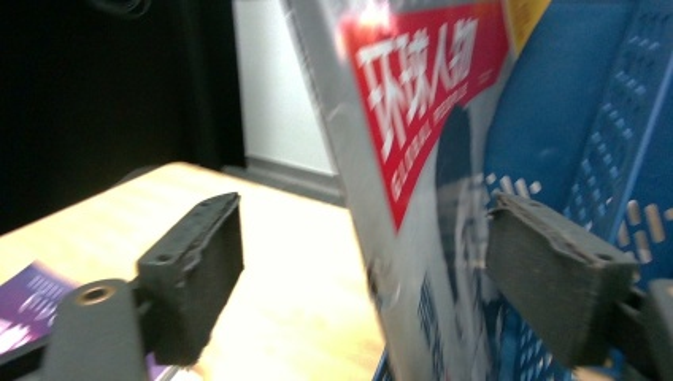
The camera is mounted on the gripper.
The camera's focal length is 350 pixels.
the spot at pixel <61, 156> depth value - 1.27 m
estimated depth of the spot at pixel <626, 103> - 0.17 m
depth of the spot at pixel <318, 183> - 1.72 m
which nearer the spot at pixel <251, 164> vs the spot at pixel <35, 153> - the spot at pixel <35, 153>
